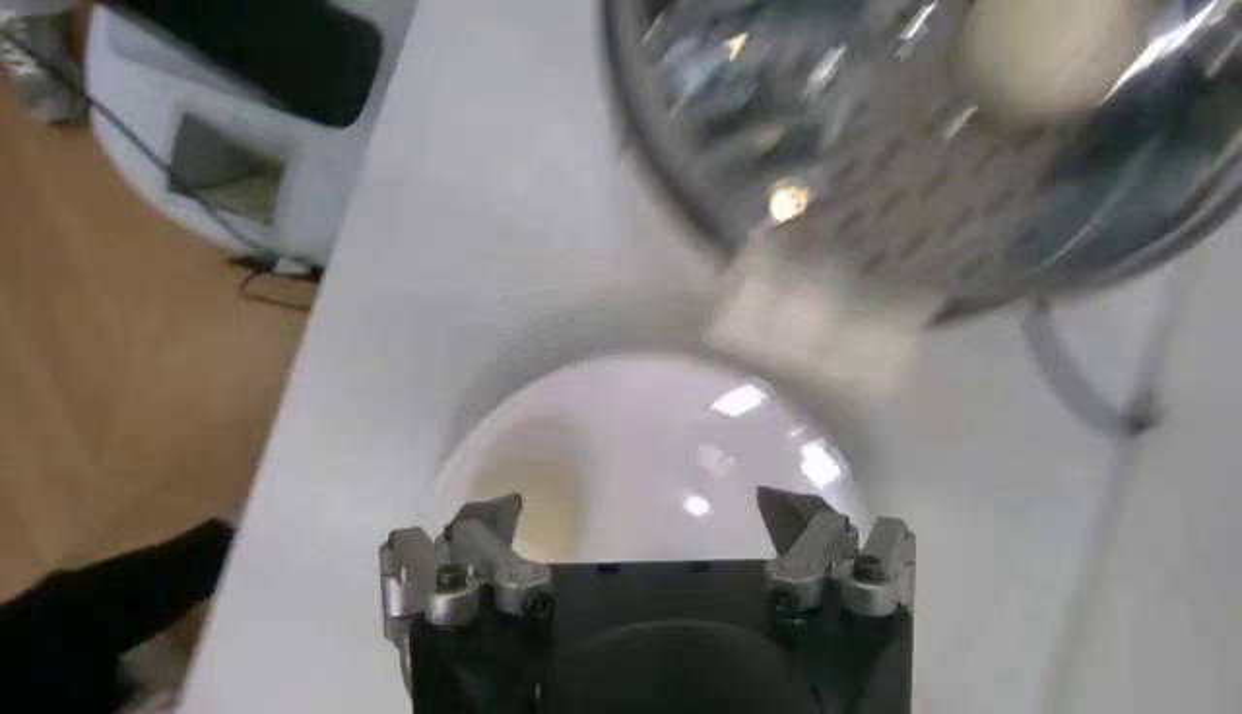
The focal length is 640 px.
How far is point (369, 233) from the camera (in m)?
0.451
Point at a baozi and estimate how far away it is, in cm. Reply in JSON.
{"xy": [1050, 51], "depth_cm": 28.8}
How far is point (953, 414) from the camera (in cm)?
47.0
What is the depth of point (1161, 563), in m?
0.473
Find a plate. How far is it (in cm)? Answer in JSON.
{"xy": [680, 420], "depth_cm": 44.8}
